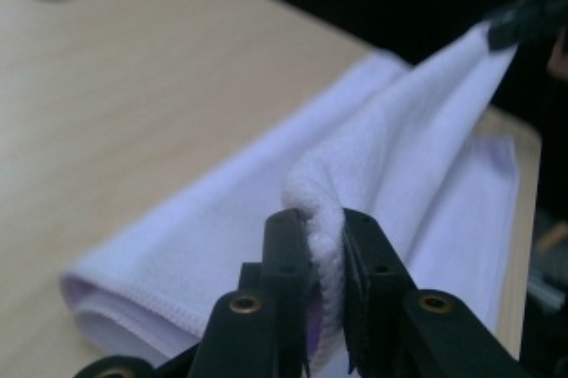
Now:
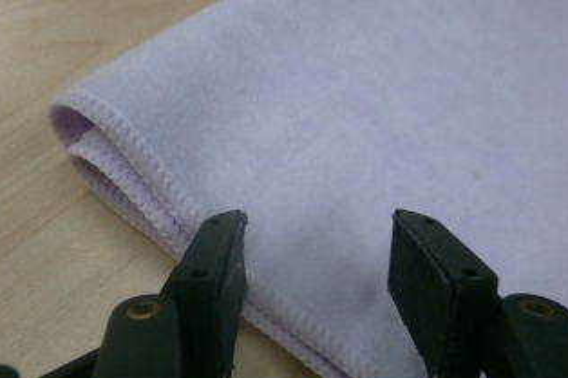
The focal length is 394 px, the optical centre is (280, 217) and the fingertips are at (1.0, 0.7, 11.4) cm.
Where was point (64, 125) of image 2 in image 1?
[69, 293]
